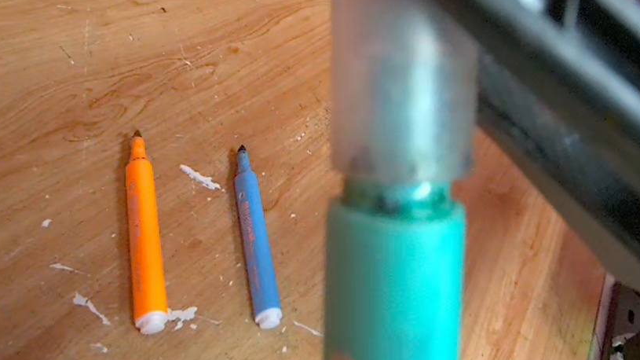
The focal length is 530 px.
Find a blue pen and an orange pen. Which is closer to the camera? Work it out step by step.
Blue pen: pixel (249, 196), depth: about 34.3 cm
Orange pen: pixel (149, 294), depth: about 27.4 cm
Compare the depths: 27.4 < 34.3
Closer to the camera: orange pen
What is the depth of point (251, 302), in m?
0.311
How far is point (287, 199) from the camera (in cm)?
37.3
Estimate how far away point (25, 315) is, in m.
0.251
